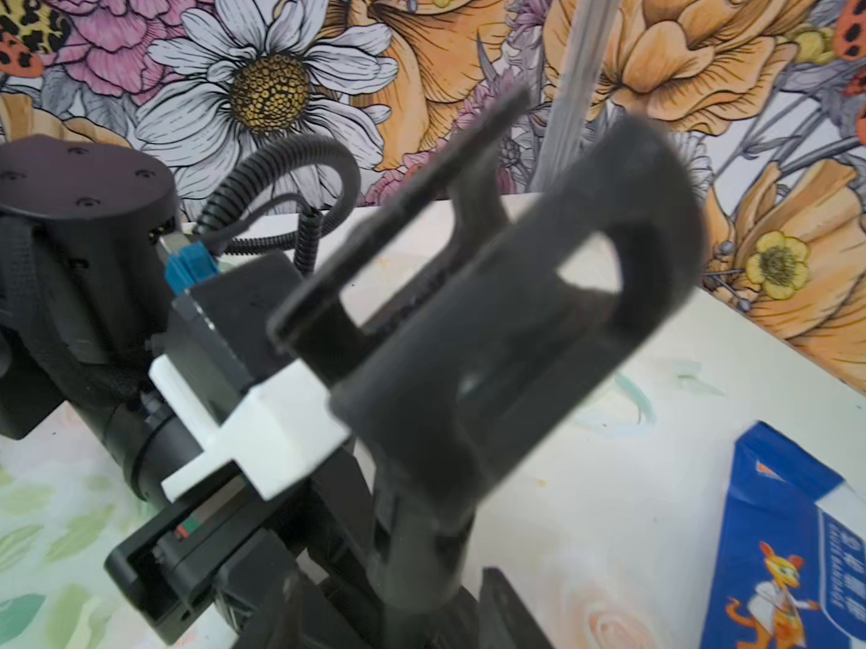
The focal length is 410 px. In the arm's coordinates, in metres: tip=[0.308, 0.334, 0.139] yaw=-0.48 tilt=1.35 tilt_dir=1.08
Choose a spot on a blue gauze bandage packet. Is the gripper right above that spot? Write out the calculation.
Blue gauze bandage packet: at (789, 578)
Spot straight below the gripper: below the picture
Error right in the picture ≈ 0.199 m
Error up in the picture ≈ 0.049 m
Picture right, in the arm's axes = (cos(yaw), sin(yaw)) = (cos(-0.48), sin(-0.48)) = (0.887, -0.462)
Picture up, in the arm's axes = (-sin(yaw), cos(yaw)) = (0.462, 0.887)
Move = error right × picture right + error up × picture up = 0.199 × (0.887, -0.462) + 0.049 × (0.462, 0.887) = (0.199, -0.048) m
Goal = tip + move = (0.308, 0.334) + (0.199, -0.048) = (0.507, 0.286) m
Distance to move = √(0.199² + (-0.048)²) = 0.205 m
Lined up (within 0.02 m)? 0.205 ≥ 0.02, so no
